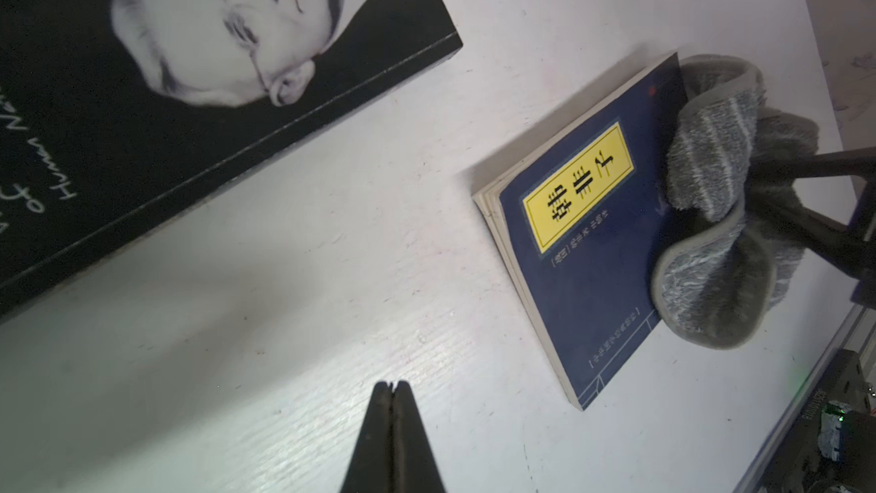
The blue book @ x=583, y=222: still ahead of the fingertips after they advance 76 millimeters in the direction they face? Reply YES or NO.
YES

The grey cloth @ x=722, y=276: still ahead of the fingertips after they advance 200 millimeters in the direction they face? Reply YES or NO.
NO

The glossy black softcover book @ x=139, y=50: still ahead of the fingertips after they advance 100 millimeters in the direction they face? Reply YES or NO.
NO

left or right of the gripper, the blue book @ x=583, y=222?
right

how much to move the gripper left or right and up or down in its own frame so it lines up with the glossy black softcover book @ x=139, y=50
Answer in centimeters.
left 8.3, then up 8.2

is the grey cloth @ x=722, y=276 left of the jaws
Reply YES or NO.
NO

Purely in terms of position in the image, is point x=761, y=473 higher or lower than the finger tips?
lower

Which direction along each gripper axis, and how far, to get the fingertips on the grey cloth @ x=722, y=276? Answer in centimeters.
right 22.0, then down 5.0, then forward 11.7

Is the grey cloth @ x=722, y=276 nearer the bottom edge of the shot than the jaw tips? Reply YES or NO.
NO

